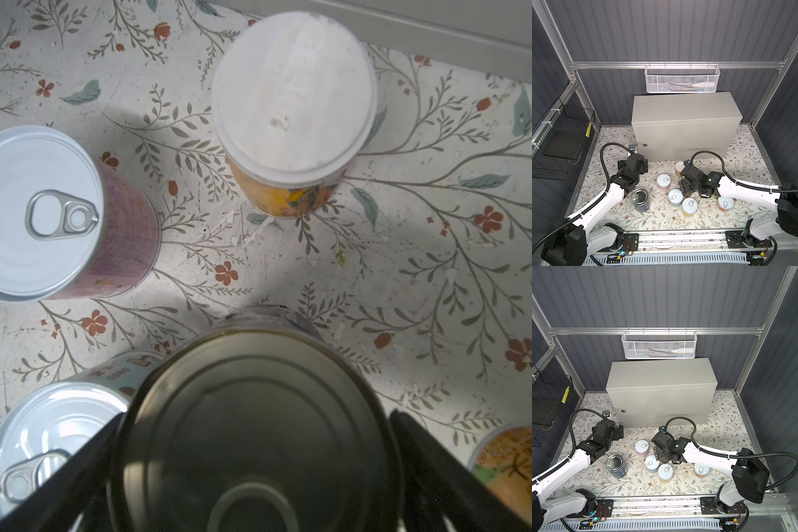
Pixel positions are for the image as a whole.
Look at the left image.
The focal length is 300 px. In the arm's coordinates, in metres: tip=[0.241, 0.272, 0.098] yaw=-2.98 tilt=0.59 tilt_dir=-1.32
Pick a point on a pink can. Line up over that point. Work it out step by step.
Pink can: pixel (24, 216)
Going straight down, the gripper lands at: (261, 429)
Gap right in the picture ≈ -0.108 m
Gap up in the picture ≈ 0.073 m
Picture right, in the arm's axes = (cos(yaw), sin(yaw)) = (cos(-2.98), sin(-2.98)) = (-0.987, -0.161)
Picture up, in the arm's axes = (-sin(yaw), cos(yaw)) = (0.161, -0.987)
Move = gap right × picture right + gap up × picture up = -0.108 × (-0.987, -0.161) + 0.073 × (0.161, -0.987) = (0.118, -0.055) m
Goal = tip + move = (0.241, 0.272) + (0.118, -0.055) = (0.359, 0.217) m
Distance to move = √(0.118² + (-0.055)²) = 0.130 m
Lined up already (within 0.02 m)? 0.130 ≥ 0.02, so no
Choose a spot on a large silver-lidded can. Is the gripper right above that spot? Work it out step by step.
Large silver-lidded can: pixel (254, 438)
Going straight down, the gripper lands at: (261, 429)
Gap right in the picture ≈ 0.000 m
Gap up in the picture ≈ 0.007 m, after correcting for the viewing angle (in raw pixels, the point is below the landing spot)
Picture right, in the arm's axes = (cos(yaw), sin(yaw)) = (cos(-2.98), sin(-2.98)) = (-0.987, -0.161)
Picture up, in the arm's axes = (-sin(yaw), cos(yaw)) = (0.161, -0.987)
Move = gap right × picture right + gap up × picture up = 0.000 × (-0.987, -0.161) + 0.007 × (0.161, -0.987) = (0.001, -0.007) m
Goal = tip + move = (0.241, 0.272) + (0.001, -0.007) = (0.242, 0.265) m
Distance to move = √(0.001² + (-0.007)²) = 0.007 m
Lined up (within 0.02 m)? 0.007 < 0.02, so yes
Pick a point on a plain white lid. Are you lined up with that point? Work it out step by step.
Plain white lid: pixel (292, 96)
Going straight down, the gripper lands at: (261, 429)
Gap right in the picture ≈ 0.012 m
Gap up in the picture ≈ 0.111 m
Picture right, in the arm's axes = (cos(yaw), sin(yaw)) = (cos(-2.98), sin(-2.98)) = (-0.987, -0.161)
Picture up, in the arm's axes = (-sin(yaw), cos(yaw)) = (0.161, -0.987)
Move = gap right × picture right + gap up × picture up = 0.012 × (-0.987, -0.161) + 0.111 × (0.161, -0.987) = (0.006, -0.111) m
Goal = tip + move = (0.241, 0.272) + (0.006, -0.111) = (0.247, 0.161) m
Distance to move = √(0.006² + (-0.111)²) = 0.111 m
Lined up (within 0.02 m)? 0.111 ≥ 0.02, so no
